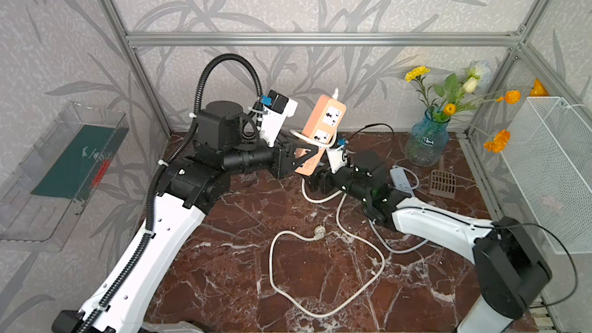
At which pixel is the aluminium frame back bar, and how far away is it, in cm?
(265, 39), 137.5 cm
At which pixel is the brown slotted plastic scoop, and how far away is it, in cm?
(443, 182), 105.1 cm
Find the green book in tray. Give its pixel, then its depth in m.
(76, 173), 0.681 m
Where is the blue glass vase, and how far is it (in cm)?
(426, 142), 104.8 cm
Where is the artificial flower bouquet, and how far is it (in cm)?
(444, 102), 102.5 cm
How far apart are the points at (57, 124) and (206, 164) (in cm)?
46.8
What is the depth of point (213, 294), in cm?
85.1
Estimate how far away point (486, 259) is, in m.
0.459
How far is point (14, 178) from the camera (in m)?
0.612
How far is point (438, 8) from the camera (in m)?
0.920
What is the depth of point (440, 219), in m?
0.560
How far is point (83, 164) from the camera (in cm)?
69.0
